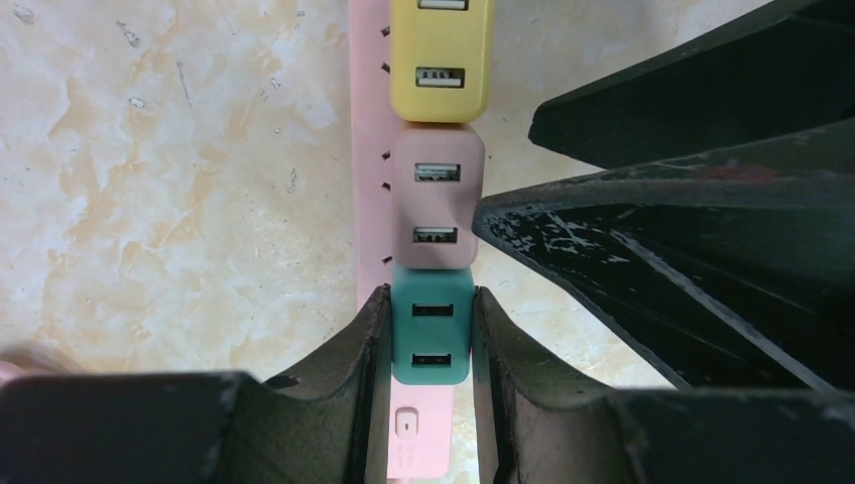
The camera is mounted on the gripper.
Of the two objects the mauve plug at (436, 197) and the teal plug at (432, 325), which is at the smaller distance from the gripper's fingertips? the teal plug
depth check: moving the pink power strip at (371, 162) to the yellow plug at (441, 61), does it go closer to the camera or farther from it? closer
Are the parallel jaws to the left of the pink power strip at (371, 162)? Return a boolean. false
To get to the teal plug at (432, 325), what vertical direction in the photo does the yellow plug at (441, 61) need to move in? down
